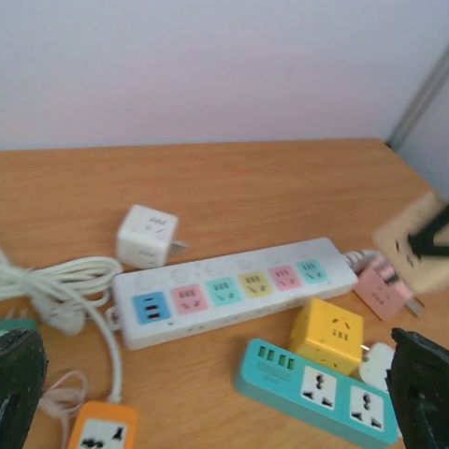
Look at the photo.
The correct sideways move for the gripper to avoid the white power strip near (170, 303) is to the right.
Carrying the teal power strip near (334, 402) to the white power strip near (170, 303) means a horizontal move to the left in the frame.
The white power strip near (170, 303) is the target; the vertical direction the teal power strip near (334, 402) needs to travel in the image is up.
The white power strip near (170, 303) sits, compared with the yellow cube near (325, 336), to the left in the photo.
